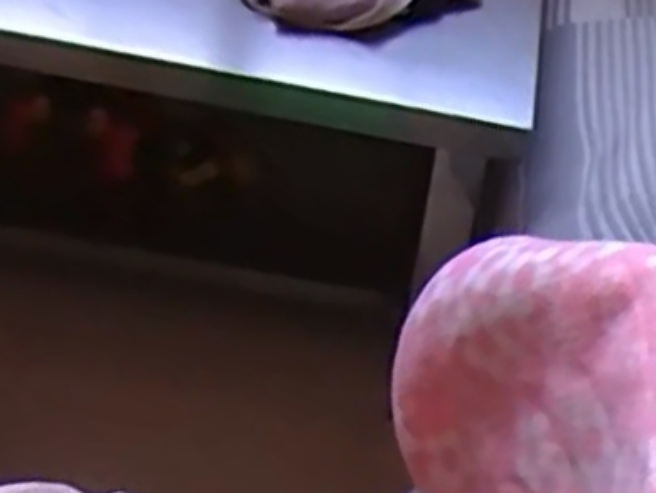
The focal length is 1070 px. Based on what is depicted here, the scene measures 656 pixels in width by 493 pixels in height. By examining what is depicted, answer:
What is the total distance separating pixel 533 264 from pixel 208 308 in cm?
86.4

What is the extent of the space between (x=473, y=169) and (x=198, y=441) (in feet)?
1.863

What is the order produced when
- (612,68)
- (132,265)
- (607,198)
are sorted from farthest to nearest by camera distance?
(132,265), (612,68), (607,198)

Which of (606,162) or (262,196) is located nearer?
(606,162)

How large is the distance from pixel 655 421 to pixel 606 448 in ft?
0.231

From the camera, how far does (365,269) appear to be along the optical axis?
1570 millimetres

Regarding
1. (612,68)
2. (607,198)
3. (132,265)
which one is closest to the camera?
(607,198)

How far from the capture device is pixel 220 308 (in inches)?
53.10

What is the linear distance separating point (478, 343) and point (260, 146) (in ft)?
2.671

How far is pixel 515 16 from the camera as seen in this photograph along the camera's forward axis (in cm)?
113.4

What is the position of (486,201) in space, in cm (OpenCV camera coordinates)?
(15.6, -4.4, 104.1)

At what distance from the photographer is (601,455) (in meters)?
0.459

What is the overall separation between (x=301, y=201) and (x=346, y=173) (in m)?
0.081

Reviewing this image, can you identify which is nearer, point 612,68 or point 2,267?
point 612,68

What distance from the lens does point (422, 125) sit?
981 mm

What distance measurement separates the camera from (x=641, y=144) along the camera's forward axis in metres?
0.982

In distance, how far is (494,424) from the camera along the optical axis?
578 mm

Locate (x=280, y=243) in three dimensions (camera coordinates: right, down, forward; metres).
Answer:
(-0.063, -0.004, 1.515)

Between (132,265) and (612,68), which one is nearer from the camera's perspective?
(612,68)

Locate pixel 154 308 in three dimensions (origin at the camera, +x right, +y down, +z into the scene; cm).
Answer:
(-21.2, 7.6, 136.4)

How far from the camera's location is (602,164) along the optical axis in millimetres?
954

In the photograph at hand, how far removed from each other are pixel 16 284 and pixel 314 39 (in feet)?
1.846

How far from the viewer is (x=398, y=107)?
957 mm
